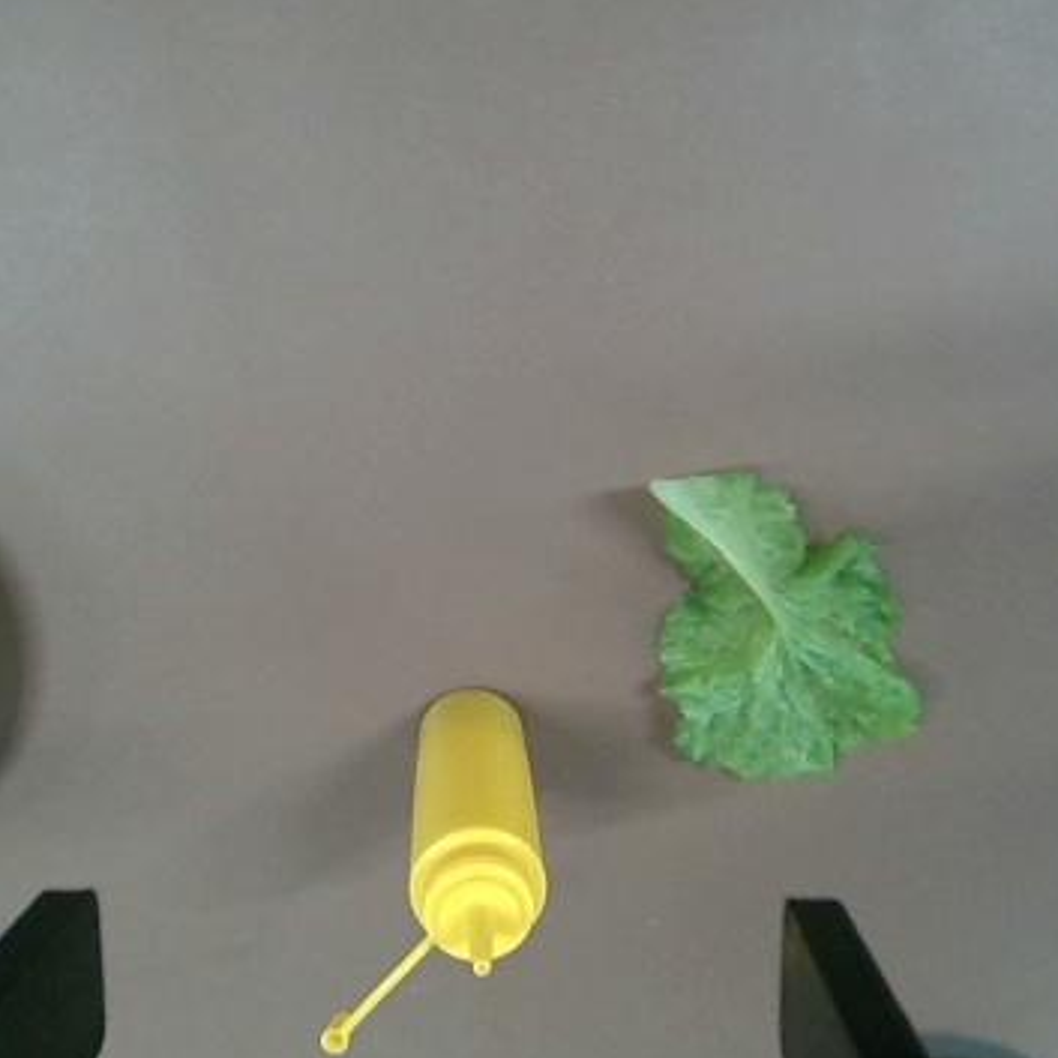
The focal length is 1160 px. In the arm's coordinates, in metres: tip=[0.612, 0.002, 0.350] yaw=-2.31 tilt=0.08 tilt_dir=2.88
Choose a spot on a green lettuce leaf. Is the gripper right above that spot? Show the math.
Green lettuce leaf: pixel (777, 645)
Spot straight below the gripper: (464, 487)
Error right in the picture ≈ 0.138 m
Error up in the picture ≈ -0.072 m
Picture right, in the arm's axes = (cos(yaw), sin(yaw)) = (cos(-2.31), sin(-2.31)) = (-0.674, -0.739)
Picture up, in the arm's axes = (-sin(yaw), cos(yaw)) = (0.739, -0.674)
Move = error right × picture right + error up × picture up = 0.138 × (-0.674, -0.739) + (-0.072) × (0.739, -0.674) = (-0.146, -0.053) m
New position = tip + move = (0.612, 0.002) + (-0.146, -0.053) = (0.466, -0.051) m
Length of the move = √((-0.146)² + (-0.053)²) = 0.155 m
Lined up (within 0.02 m)? 0.155 ≥ 0.02, so no
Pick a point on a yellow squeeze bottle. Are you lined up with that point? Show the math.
Yellow squeeze bottle: pixel (478, 873)
Spot straight below the gripper: (464, 487)
Error right in the picture ≈ 0.003 m
Error up in the picture ≈ -0.107 m
Picture right, in the arm's axes = (cos(yaw), sin(yaw)) = (cos(-2.31), sin(-2.31)) = (-0.674, -0.739)
Picture up, in the arm's axes = (-sin(yaw), cos(yaw)) = (0.739, -0.674)
Move = error right × picture right + error up × picture up = 0.003 × (-0.674, -0.739) + (-0.107) × (0.739, -0.674) = (-0.081, 0.070) m
New position = tip + move = (0.612, 0.002) + (-0.081, 0.070) = (0.531, 0.072) m
Length of the move = √((-0.081)² + 0.070²) = 0.107 m
Lined up (within 0.02 m)? 0.107 ≥ 0.02, so no
